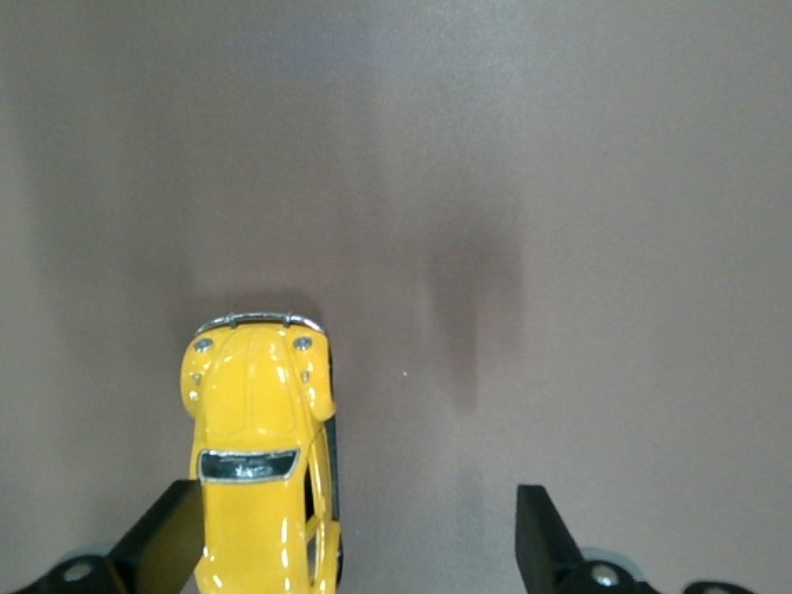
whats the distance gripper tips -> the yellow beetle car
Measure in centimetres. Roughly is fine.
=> 5
